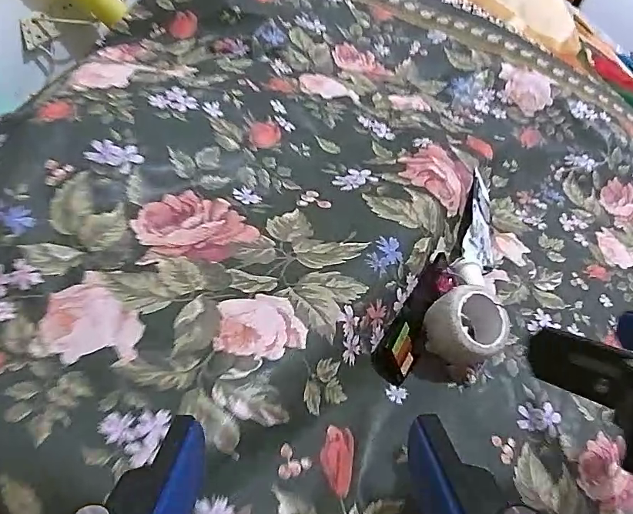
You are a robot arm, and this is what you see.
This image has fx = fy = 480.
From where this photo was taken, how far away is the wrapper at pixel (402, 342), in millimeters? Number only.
214
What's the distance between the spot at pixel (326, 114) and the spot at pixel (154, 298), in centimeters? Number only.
19.8
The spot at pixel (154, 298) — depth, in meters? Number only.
0.177
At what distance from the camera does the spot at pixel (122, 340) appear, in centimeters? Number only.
16.3
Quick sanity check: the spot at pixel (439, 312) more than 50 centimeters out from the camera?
No
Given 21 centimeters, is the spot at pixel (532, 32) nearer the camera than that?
No
